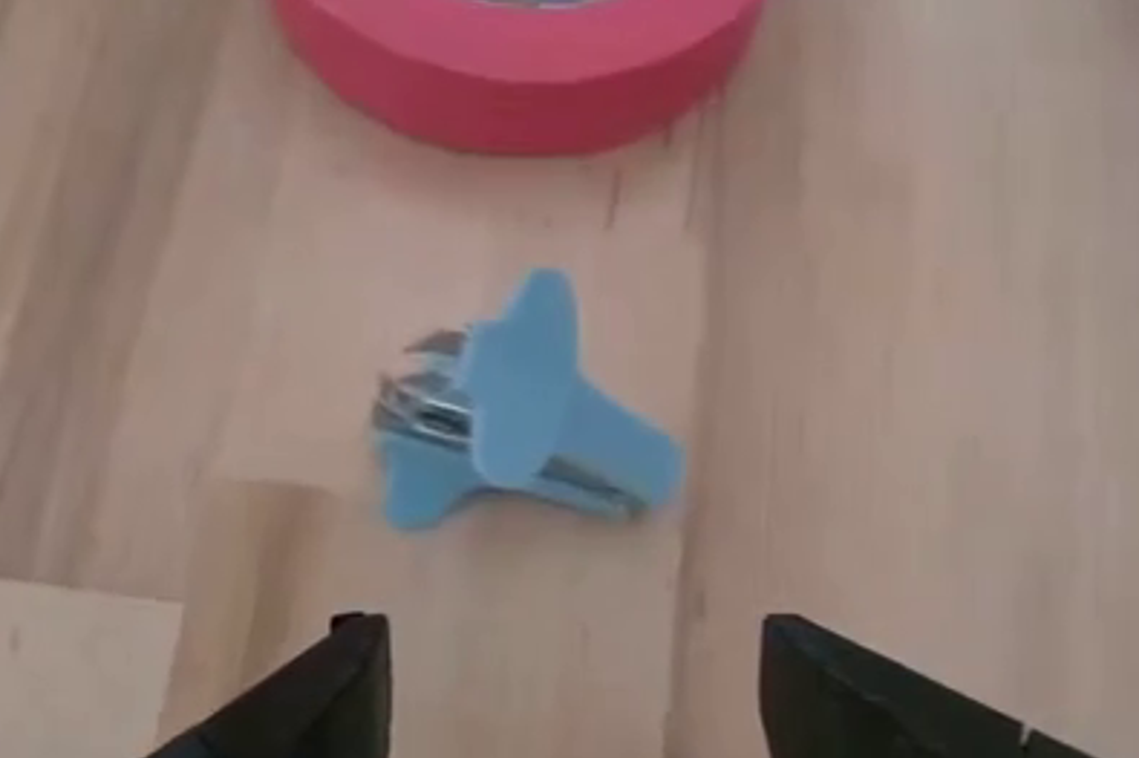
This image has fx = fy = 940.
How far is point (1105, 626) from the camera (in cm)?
18.3
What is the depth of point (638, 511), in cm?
18.5
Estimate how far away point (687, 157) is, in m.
0.206
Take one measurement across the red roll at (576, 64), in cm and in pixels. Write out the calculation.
True span ~ 9.2 cm
Edge pixels: (309, 64), (733, 64)
Span in the image = 733 - 309 = 424 px
